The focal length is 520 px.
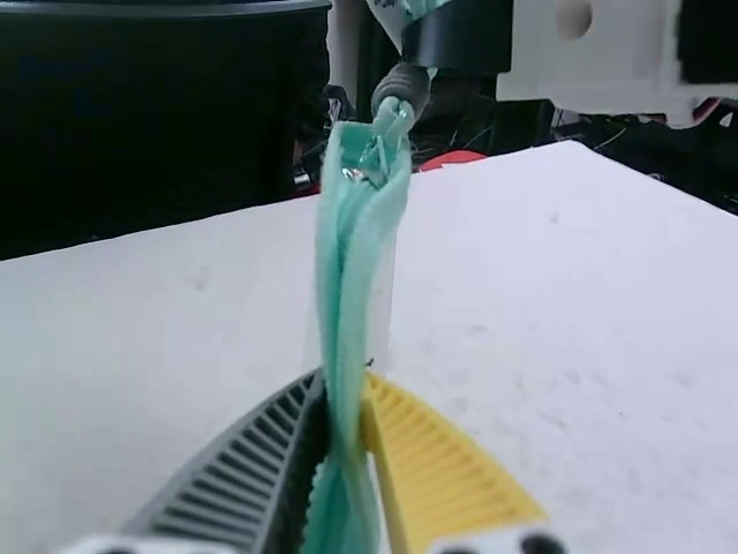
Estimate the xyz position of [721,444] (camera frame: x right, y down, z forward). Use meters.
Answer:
(0.227, 0.108, 0.336)

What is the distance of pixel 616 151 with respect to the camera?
6.538ft

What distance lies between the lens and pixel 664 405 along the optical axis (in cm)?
36.0

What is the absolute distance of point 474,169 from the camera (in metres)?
0.654

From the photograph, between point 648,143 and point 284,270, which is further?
point 648,143

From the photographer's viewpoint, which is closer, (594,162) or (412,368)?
(412,368)

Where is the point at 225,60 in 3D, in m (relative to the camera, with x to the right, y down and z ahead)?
(-0.159, -0.240, 0.577)

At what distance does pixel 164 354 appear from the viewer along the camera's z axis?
36.7 cm

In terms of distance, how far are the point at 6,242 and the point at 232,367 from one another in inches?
18.31

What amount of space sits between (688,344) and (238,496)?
1.396ft

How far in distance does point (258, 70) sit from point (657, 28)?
0.543m

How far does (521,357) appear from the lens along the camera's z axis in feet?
1.275

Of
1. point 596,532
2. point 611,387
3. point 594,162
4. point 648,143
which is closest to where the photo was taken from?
point 596,532

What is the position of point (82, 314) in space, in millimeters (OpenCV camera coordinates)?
(-216, 27, 394)

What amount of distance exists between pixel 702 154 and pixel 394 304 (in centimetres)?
167.4

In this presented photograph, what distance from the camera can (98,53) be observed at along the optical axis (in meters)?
0.517

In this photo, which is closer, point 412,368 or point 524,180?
point 412,368

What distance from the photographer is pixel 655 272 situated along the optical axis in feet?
1.615

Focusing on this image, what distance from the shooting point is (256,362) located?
0.367 meters

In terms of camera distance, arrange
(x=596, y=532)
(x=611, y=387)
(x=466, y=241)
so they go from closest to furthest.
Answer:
(x=596, y=532) → (x=611, y=387) → (x=466, y=241)

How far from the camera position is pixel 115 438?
31.1cm

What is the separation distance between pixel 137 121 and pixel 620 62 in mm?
567

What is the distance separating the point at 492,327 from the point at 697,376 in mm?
150
